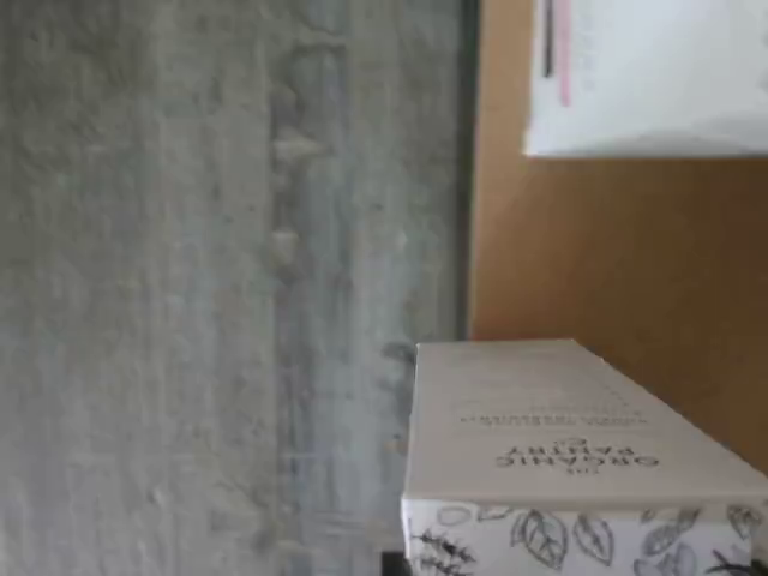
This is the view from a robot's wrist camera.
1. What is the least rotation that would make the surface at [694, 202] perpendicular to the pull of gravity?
About 5 degrees.
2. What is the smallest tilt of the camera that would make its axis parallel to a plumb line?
About 9 degrees.
